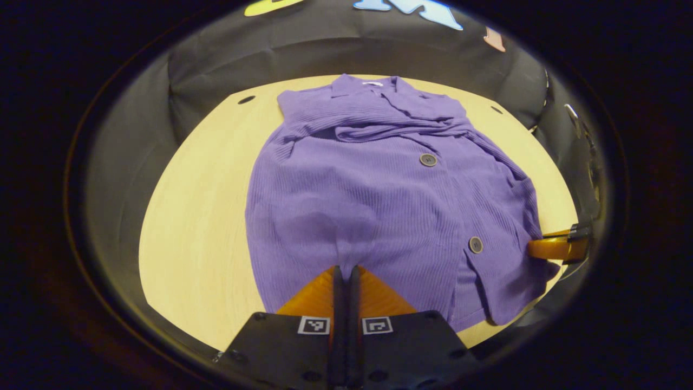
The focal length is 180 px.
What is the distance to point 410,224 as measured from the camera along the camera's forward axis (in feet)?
0.516

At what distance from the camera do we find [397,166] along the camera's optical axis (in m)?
0.199

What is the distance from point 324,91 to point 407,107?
21.1 cm

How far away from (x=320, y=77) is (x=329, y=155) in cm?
47.9

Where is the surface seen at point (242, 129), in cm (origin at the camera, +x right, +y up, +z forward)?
(-20.8, 15.9, 27.3)

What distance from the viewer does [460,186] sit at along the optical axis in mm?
186

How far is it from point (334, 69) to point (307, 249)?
2.111 feet

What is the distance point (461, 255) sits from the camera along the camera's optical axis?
0.444 feet

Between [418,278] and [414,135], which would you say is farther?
[414,135]

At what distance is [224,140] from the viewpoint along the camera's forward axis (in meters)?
0.259

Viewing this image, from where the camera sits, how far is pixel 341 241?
5.83 inches

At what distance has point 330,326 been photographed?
2.49 inches

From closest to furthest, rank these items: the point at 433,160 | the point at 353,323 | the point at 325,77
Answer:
the point at 353,323 < the point at 433,160 < the point at 325,77

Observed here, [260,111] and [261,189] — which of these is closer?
[261,189]

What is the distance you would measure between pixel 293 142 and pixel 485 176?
11.05 inches

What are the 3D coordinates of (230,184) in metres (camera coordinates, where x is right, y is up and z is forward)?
(-0.157, 0.023, 0.195)

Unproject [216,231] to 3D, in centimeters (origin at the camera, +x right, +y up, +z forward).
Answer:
(-15.4, -4.2, 15.9)

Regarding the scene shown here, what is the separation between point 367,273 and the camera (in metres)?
0.125

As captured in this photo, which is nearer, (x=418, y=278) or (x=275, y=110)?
(x=418, y=278)

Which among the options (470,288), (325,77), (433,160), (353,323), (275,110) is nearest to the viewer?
(353,323)

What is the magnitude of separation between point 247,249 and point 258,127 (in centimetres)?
25.1

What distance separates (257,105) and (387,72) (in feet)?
1.518

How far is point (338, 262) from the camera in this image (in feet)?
0.457
